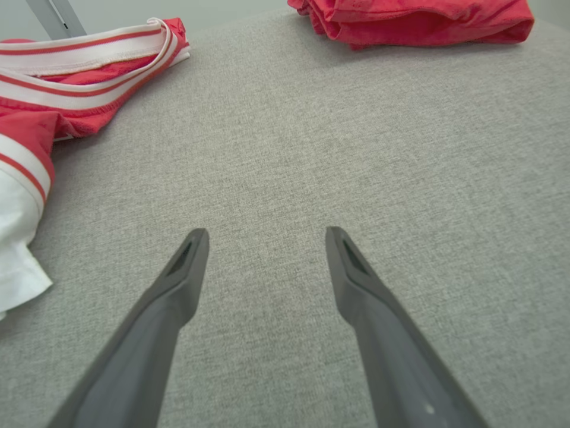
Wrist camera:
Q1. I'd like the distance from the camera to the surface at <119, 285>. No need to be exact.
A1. It's 5 inches away.

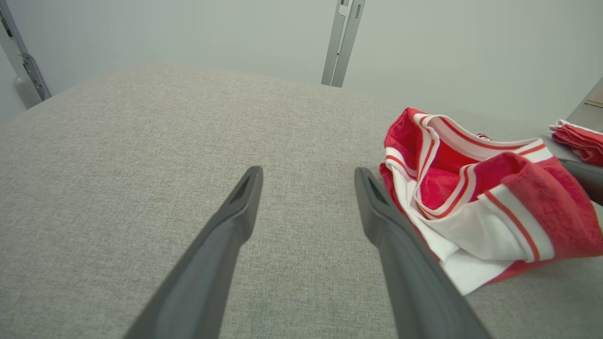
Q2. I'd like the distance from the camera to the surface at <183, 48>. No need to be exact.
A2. It's 29 inches away.

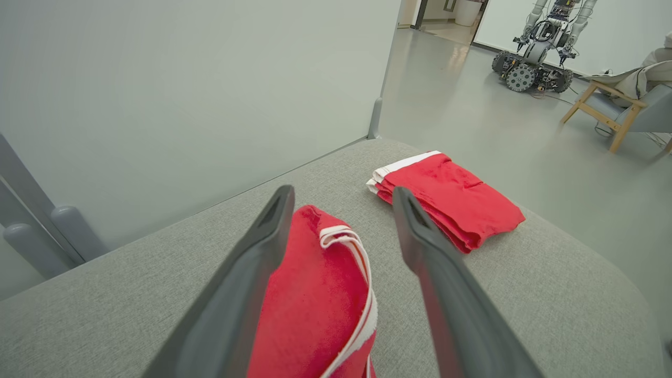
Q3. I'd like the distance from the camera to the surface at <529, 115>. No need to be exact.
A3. It's 71 inches away.

